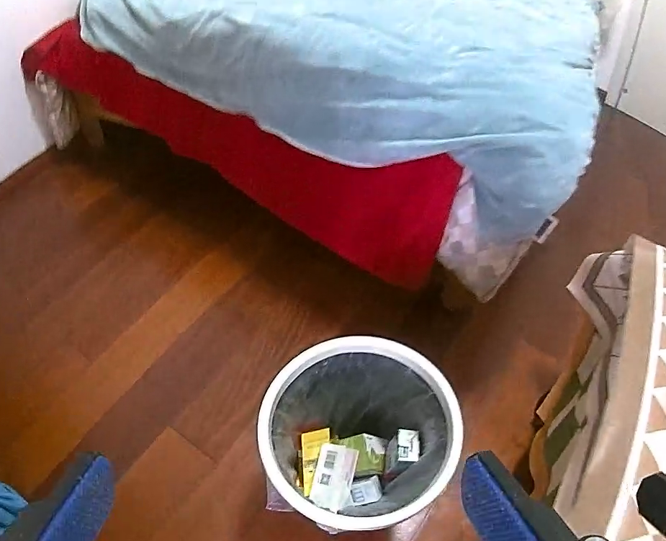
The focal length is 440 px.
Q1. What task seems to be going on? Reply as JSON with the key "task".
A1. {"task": "putting items into a trash bin"}

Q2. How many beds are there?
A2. There is one bed.

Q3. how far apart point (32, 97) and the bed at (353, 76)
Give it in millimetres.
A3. about 1236 mm

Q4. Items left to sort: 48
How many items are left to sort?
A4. There are 48 items left to sort.

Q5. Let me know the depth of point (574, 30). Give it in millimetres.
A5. about 1037 mm

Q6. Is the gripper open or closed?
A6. It is open.

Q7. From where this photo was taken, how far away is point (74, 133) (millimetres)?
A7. about 1380 mm

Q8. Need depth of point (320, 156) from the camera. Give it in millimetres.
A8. about 757 mm

